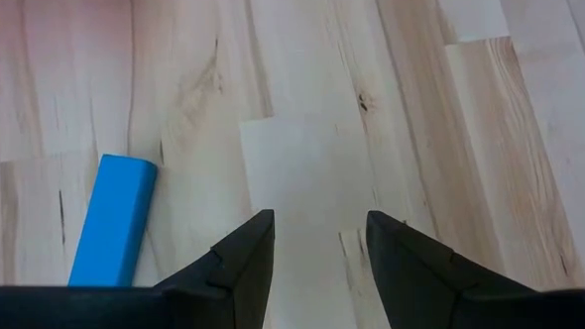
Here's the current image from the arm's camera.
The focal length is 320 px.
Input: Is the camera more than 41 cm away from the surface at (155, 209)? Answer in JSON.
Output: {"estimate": false}
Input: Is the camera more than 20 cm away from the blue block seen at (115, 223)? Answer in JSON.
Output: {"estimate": false}
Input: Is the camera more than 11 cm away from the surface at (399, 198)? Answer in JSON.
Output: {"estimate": true}
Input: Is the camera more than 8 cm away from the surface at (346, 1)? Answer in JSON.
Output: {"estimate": true}
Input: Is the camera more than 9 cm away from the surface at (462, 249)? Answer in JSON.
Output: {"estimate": true}
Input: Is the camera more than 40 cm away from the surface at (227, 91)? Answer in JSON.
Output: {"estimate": false}
